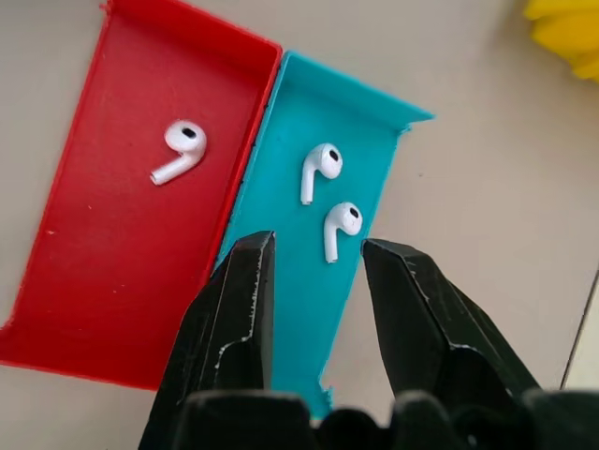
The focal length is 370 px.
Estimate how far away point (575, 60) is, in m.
0.201
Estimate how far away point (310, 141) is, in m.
0.180
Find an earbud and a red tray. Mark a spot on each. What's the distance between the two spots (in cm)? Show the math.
Earbud: at (183, 136), depth ≈ 15.7 cm
Red tray: at (124, 253), depth ≈ 16.6 cm
Difference across the image ≈ 5.9 cm
Depth difference = 16.6 − 15.7 = 0.9 cm
Straight-line distance = √(difference across the image² + depth difference²) = √(5.9² + 0.9²) = 6.0 cm
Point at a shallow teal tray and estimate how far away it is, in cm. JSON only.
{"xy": [319, 105], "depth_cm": 18.0}
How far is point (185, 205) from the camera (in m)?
0.171
